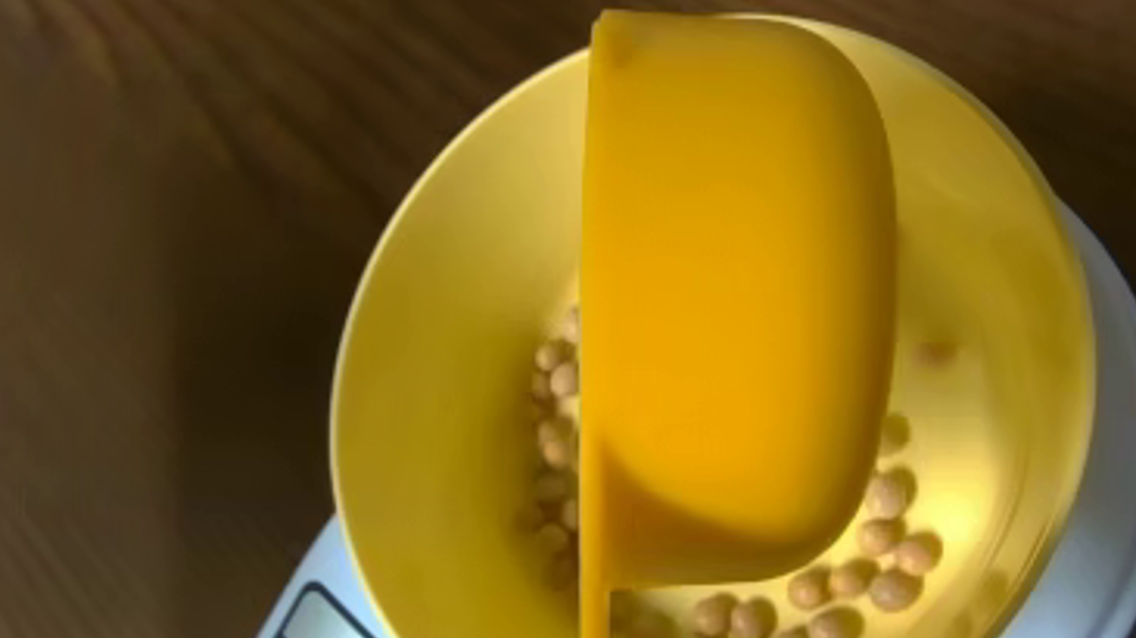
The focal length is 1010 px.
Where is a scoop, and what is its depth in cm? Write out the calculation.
Position in the image: (739, 169)
Edges: (583, 396), (885, 396)
Size in the image = 885 - 583 = 302 px
True size ≈ 2.9 cm
Distance = focal length × true size / size in the image = 1010 × 2.9 / 302 = 9.7 cm
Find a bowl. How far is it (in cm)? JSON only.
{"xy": [468, 284], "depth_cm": 18.7}
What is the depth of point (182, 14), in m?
0.34
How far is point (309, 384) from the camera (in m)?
0.29
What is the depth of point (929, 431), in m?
0.17
